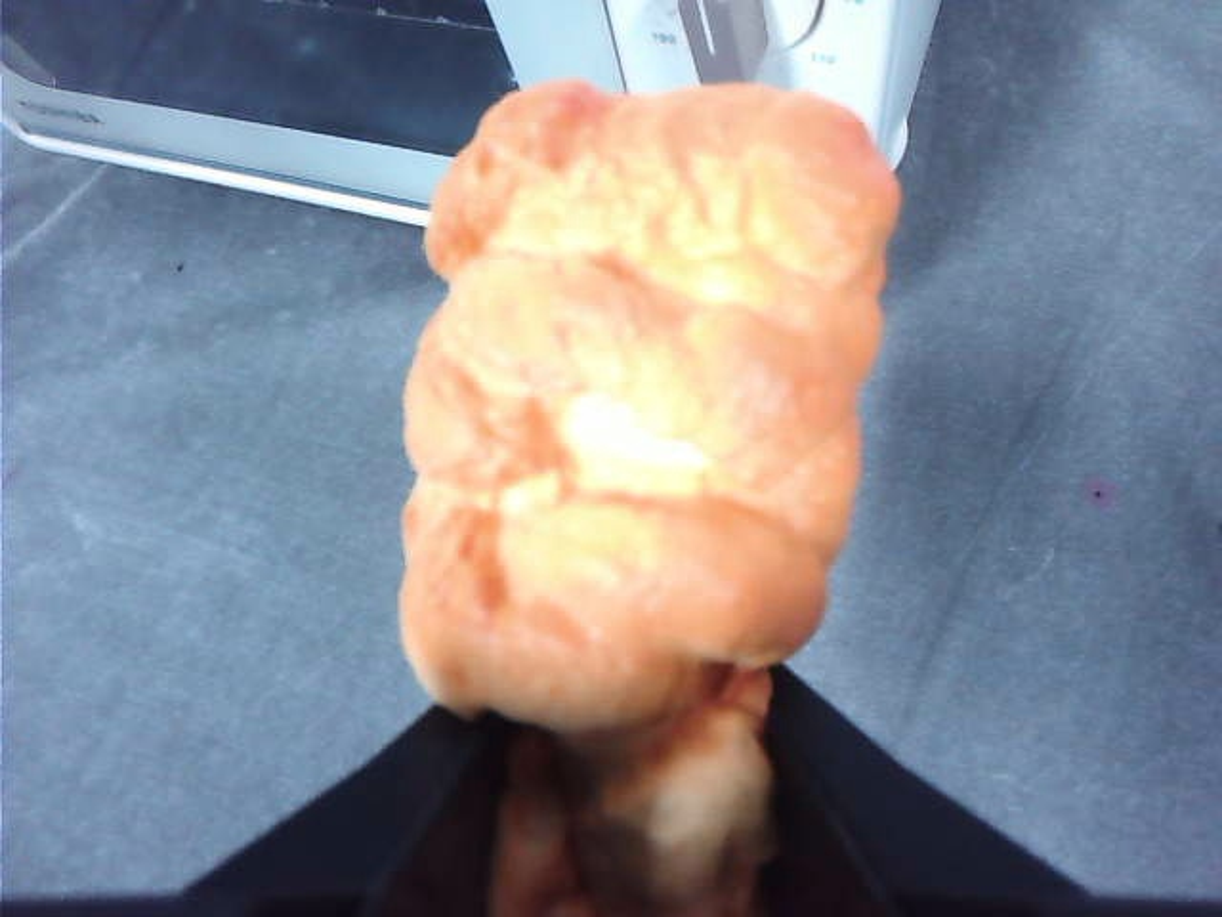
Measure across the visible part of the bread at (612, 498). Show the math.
True size ≈ 4.5 cm
Edge pixels: (412, 469), (845, 533)
Apparent size = sqrt((845 - 412)^2 + (533 - 469)^2) = 438 px
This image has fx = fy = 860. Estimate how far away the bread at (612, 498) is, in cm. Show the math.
Distance from the camera = focal length * true size / apparent size = 860 * 4.5 / 438 = 8.8 cm
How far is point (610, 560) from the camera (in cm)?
7.9
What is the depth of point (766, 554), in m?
0.082
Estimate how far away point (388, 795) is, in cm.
8.1
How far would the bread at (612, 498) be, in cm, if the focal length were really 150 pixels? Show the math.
Distance from the camera = focal length * true size / apparent size = 150 * 4.5 / 438 = 1.5 cm
